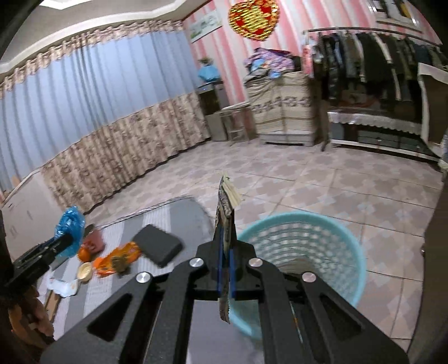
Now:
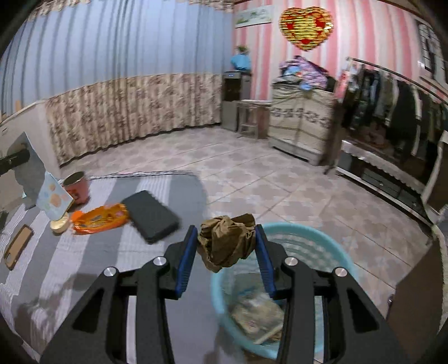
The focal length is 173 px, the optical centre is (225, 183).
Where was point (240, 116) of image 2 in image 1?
[225, 124]
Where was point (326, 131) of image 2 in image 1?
[309, 109]
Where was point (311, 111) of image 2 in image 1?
[288, 95]
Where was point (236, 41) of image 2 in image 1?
[196, 55]
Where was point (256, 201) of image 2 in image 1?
[264, 200]
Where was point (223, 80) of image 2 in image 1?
[198, 96]
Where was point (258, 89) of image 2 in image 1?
[234, 93]
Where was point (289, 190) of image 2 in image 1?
[292, 179]
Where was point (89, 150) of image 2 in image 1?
[96, 202]
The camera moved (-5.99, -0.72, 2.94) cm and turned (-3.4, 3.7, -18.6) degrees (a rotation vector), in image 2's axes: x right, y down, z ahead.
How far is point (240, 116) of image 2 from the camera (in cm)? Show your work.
In image 1: (225, 124)
Lens distortion: too large to triangulate
Estimated depth: about 262.8 cm
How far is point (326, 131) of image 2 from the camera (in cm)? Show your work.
In image 1: (309, 109)
Lens distortion: too large to triangulate
Estimated depth: about 159.0 cm
